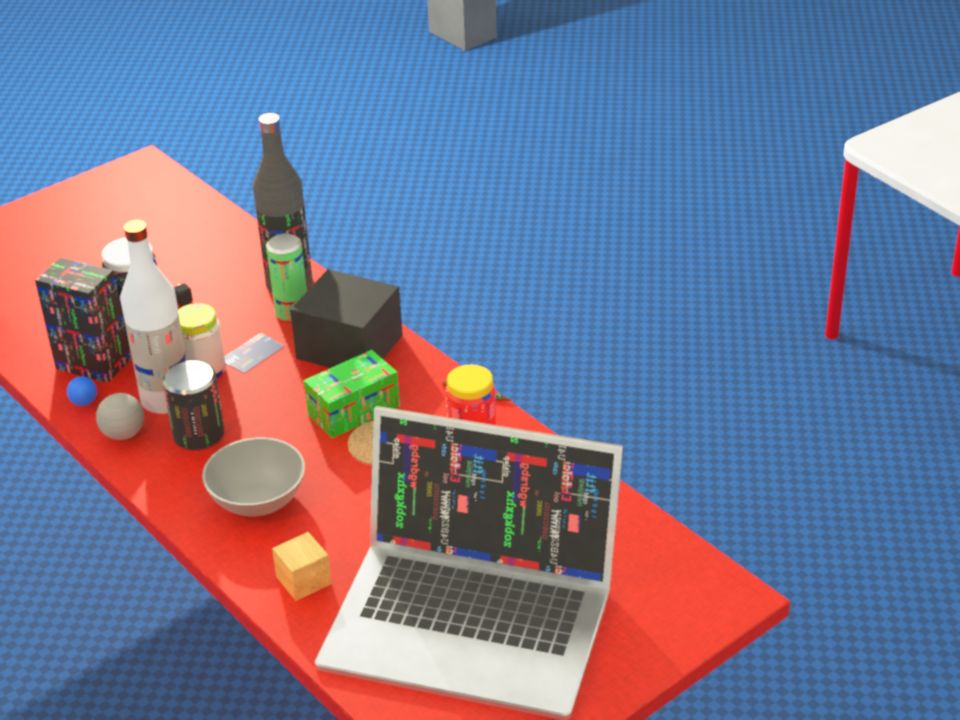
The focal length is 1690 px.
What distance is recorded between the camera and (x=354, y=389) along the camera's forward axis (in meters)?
2.39

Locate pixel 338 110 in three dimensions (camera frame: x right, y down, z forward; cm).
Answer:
(-36.8, -64.9, 438.2)

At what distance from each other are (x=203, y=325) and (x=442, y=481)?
510 mm

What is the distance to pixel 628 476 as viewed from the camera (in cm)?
321.9

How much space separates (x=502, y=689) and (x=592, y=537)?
231 millimetres

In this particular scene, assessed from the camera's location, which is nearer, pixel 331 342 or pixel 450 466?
pixel 450 466

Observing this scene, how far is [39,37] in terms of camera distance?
477.0cm

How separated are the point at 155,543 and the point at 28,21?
2290 mm

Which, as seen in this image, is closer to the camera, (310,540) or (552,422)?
(310,540)

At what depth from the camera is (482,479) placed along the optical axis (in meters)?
2.13

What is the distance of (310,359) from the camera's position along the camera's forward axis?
254.1 cm

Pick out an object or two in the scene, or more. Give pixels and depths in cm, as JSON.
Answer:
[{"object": "block", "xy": [302, 566], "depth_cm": 212.6}, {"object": "bowl", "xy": [254, 475], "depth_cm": 233.4}]

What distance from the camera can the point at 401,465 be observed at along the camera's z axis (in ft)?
7.07

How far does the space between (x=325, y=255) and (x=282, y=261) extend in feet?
4.25

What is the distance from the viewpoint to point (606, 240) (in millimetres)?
3862

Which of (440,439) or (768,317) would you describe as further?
(768,317)

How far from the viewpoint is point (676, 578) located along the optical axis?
7.093 ft

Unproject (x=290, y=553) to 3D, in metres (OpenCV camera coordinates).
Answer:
(-0.241, 0.246, 2.145)
